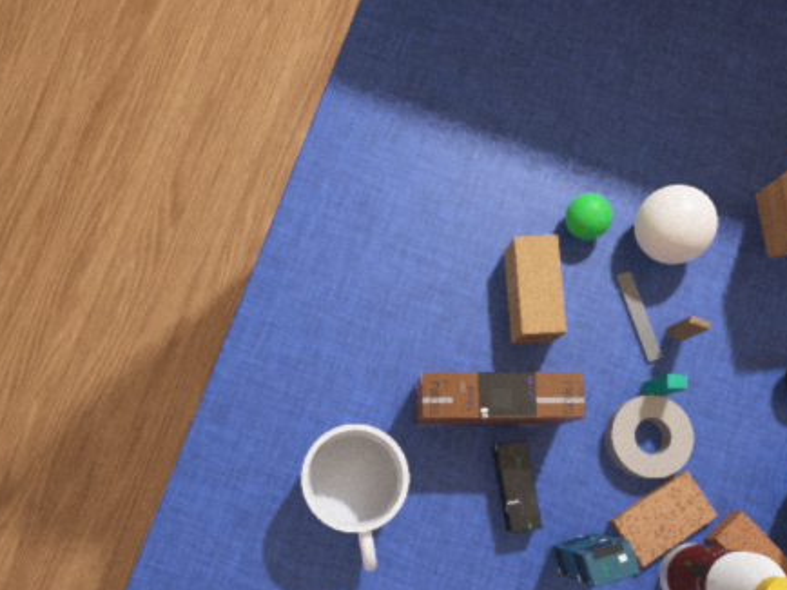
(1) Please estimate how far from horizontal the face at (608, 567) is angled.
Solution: 0°.
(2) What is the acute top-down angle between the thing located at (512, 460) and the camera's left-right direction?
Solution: 81°.
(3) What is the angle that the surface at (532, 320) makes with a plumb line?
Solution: 89°.
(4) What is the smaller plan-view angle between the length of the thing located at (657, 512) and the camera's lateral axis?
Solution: 33°.
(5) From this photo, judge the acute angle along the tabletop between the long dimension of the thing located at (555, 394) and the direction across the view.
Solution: 1°.
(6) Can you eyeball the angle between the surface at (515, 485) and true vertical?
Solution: 89°.
